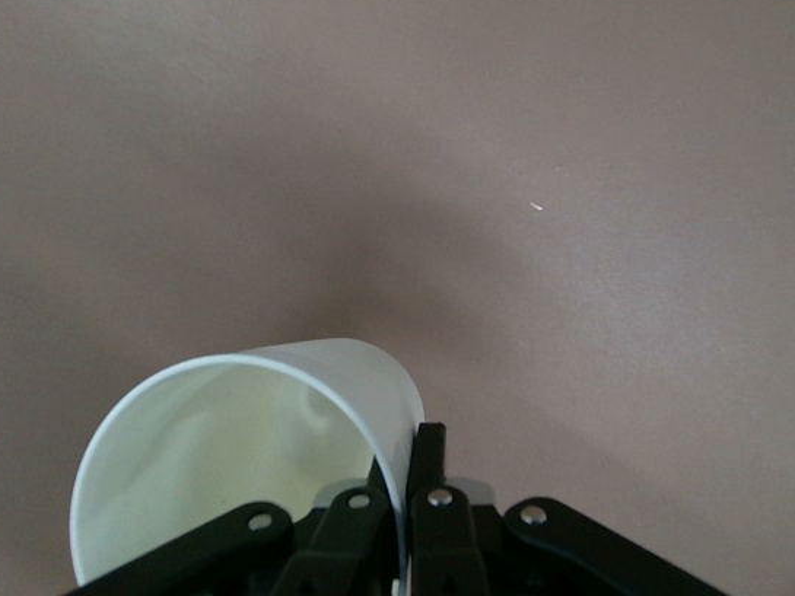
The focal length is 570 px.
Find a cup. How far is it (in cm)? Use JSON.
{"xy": [276, 424], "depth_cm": 19.1}
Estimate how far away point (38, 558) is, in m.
0.29
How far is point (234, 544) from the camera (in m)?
0.10
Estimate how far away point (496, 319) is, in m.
0.27
